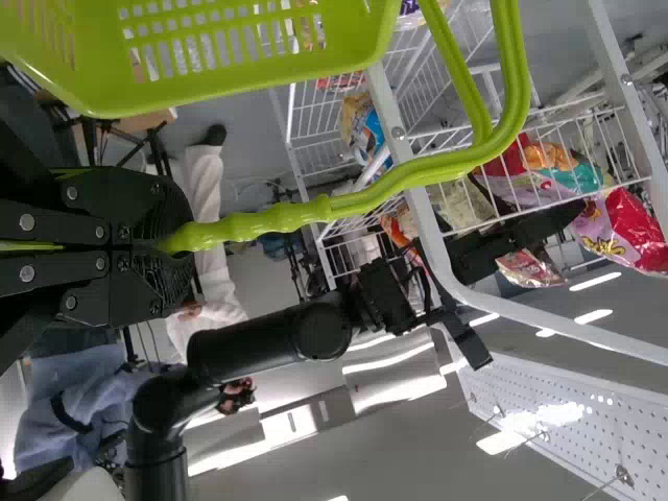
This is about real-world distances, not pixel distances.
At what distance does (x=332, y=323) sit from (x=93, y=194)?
350 mm

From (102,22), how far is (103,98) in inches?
2.12

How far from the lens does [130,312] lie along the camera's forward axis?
0.162m

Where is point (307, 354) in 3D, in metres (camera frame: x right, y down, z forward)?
(-0.029, 0.120, 0.455)

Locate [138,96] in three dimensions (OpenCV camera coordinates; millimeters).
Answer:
(-147, -113, 306)

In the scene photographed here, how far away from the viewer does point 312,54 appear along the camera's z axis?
0.332 m

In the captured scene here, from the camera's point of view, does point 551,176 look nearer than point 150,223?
No

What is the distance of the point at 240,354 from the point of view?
470 millimetres

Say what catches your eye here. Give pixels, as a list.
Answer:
- basket handle [282, 216]

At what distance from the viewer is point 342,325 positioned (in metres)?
0.470

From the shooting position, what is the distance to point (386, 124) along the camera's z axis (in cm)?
49.2

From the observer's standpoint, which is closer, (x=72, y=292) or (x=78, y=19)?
(x=72, y=292)

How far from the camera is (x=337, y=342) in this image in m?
0.464

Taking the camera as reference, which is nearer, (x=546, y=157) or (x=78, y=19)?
(x=78, y=19)

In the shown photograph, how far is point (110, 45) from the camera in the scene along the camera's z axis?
300mm

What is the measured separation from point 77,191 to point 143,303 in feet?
0.174

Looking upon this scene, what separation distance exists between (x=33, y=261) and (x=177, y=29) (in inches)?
10.29

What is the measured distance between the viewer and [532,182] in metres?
0.530
